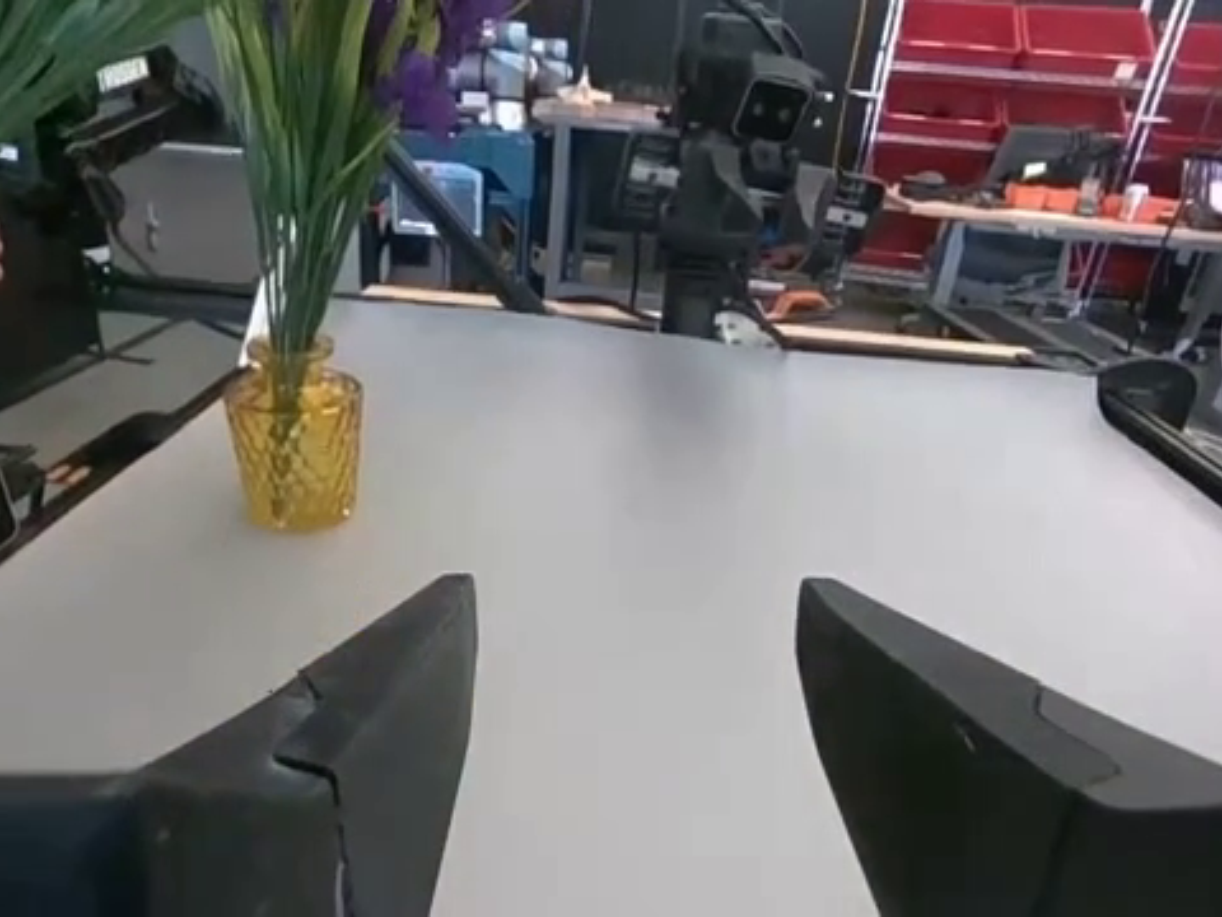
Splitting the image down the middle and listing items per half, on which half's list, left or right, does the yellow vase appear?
left
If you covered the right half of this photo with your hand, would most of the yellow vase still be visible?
yes
